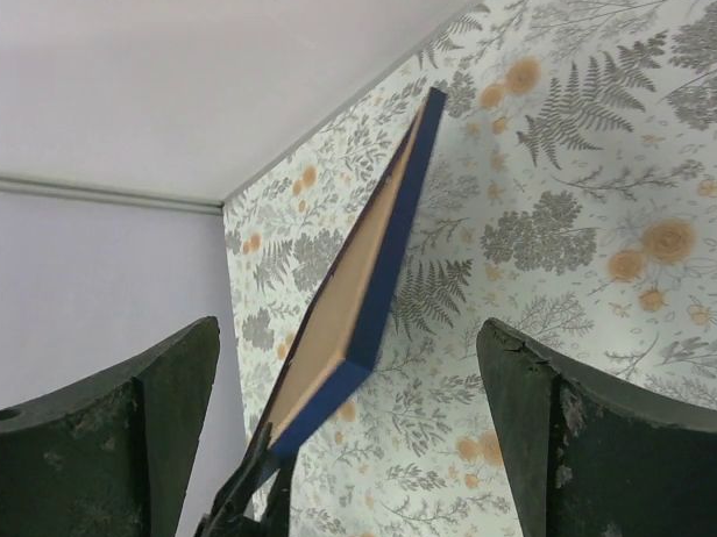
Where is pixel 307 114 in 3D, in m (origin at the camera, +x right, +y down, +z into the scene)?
(-0.086, -0.263, 0.780)

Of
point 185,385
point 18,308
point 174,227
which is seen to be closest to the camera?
point 185,385

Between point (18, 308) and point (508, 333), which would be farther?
point (18, 308)

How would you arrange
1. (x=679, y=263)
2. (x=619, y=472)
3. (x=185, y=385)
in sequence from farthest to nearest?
(x=679, y=263), (x=185, y=385), (x=619, y=472)

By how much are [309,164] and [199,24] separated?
298 millimetres

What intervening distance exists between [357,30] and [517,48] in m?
0.212

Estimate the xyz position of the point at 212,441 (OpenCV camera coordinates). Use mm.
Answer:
(-316, 374, 973)

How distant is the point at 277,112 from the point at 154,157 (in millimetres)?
270

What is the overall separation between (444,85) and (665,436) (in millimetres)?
601

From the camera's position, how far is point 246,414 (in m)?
0.959

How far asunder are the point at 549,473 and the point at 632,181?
0.417m

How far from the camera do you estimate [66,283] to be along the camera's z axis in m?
0.867

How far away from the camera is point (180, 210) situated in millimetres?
1054

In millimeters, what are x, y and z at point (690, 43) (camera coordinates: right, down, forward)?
(290, -196, 400)

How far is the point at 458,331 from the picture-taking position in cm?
57.1

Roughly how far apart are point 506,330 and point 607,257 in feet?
1.234

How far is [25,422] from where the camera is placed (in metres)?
0.070

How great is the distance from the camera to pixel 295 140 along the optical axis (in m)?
0.845

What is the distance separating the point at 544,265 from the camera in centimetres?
49.0

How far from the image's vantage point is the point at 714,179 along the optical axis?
0.384 meters

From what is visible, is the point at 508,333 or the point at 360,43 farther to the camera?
the point at 360,43

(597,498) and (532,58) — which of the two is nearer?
(597,498)

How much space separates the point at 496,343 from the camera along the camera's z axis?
131 mm
